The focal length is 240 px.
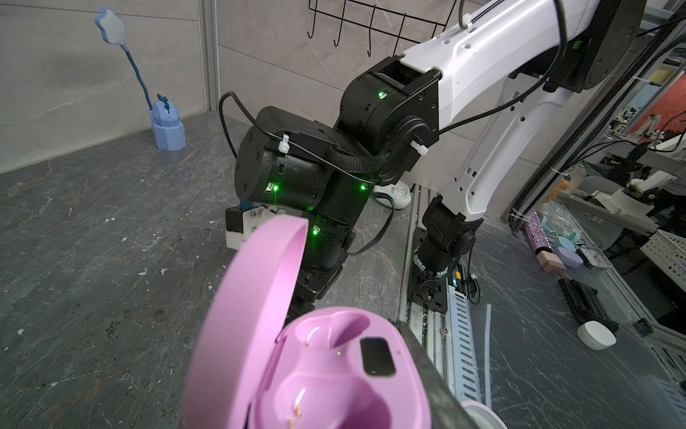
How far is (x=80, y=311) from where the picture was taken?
0.959 feet

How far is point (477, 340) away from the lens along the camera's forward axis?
1.314 feet

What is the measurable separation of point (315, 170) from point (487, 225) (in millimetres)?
656

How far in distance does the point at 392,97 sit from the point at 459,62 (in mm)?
57

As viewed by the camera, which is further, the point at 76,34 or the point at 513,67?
the point at 76,34

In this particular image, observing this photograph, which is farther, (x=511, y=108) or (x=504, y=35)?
(x=511, y=108)

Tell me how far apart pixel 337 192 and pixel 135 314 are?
30.9 centimetres

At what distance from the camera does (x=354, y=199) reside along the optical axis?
0.216 metres

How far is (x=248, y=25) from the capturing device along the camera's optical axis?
0.692 metres

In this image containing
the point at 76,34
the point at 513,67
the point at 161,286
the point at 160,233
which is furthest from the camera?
the point at 76,34

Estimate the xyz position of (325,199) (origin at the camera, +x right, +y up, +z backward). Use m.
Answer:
(-0.016, 0.004, -0.218)

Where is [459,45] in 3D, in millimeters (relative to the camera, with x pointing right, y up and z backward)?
(93, 117, -190)

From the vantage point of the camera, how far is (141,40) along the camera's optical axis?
1.883 feet

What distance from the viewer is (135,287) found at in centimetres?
32.8

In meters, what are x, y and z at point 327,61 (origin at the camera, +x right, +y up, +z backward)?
(-0.042, 0.371, -0.671)

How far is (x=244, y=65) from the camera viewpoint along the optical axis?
0.754 m

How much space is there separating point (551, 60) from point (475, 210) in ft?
0.648

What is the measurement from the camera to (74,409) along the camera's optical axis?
0.233 metres

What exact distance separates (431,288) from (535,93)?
1.046ft

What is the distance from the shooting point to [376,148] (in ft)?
0.651

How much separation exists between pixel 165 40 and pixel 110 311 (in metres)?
0.638

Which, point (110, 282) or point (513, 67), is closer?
point (513, 67)

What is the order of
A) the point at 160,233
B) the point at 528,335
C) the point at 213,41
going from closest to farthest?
the point at 160,233, the point at 528,335, the point at 213,41
